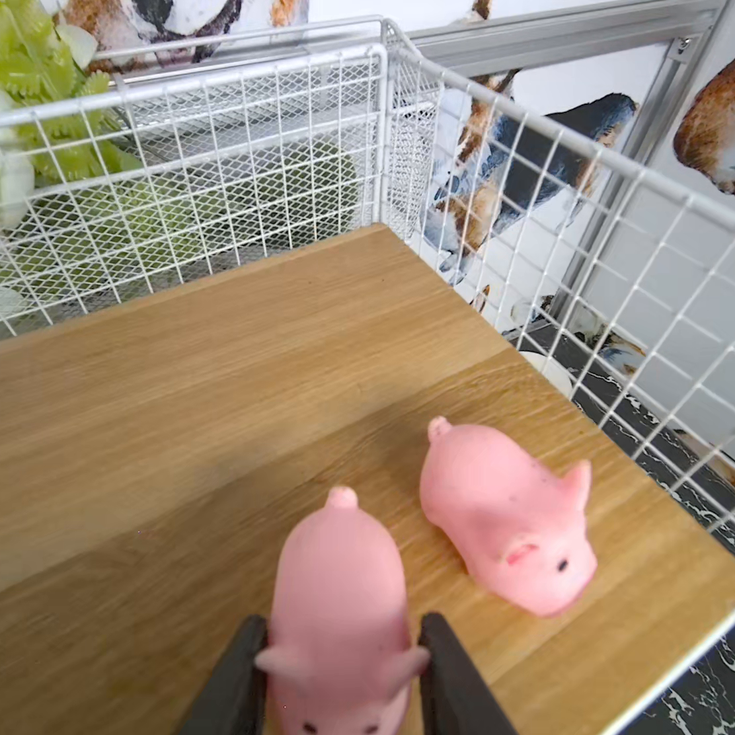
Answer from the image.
my fingertips and the pink pig near <344, 585>, less than 1 centimeter apart? Answer: no
